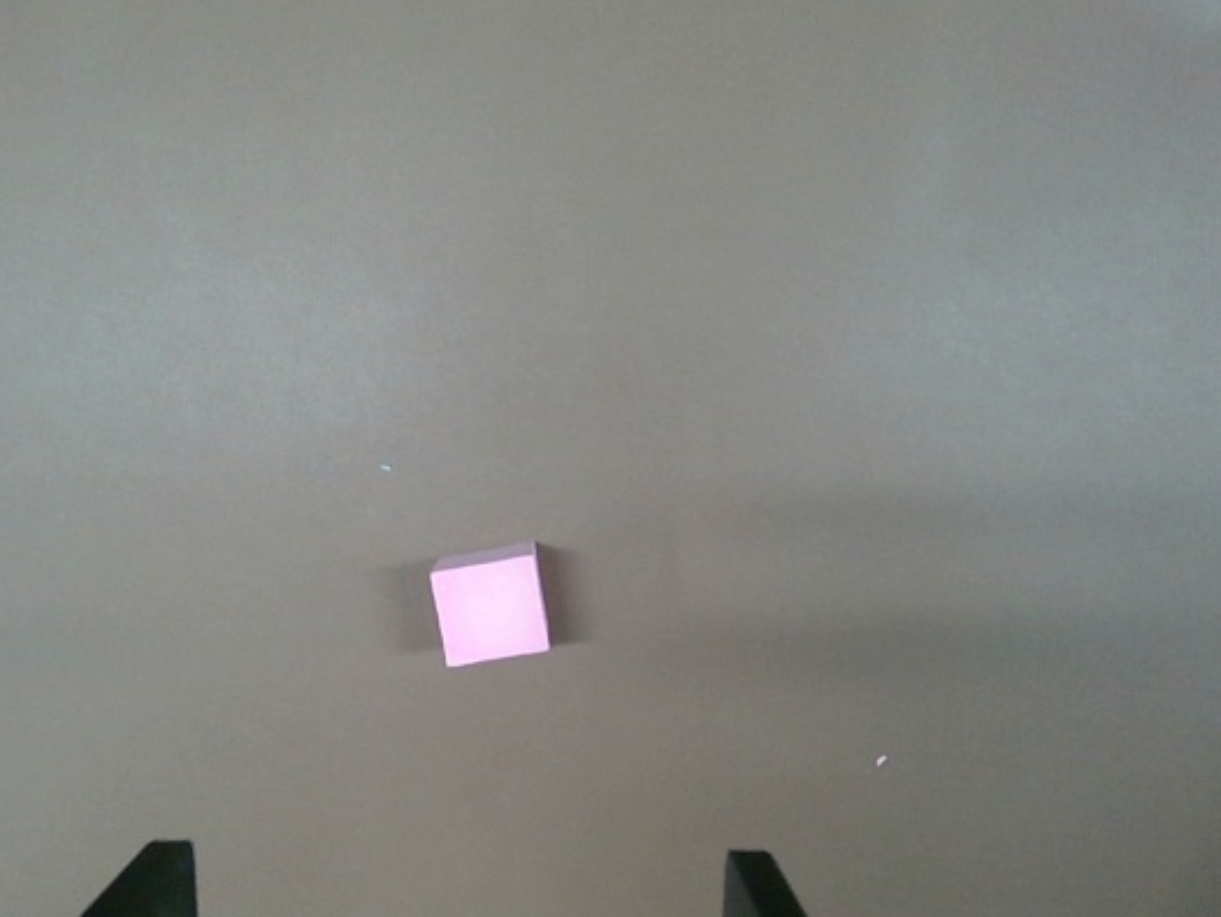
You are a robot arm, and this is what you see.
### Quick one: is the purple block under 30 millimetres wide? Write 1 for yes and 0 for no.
0

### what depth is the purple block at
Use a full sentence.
The depth of the purple block is 544 millimetres.

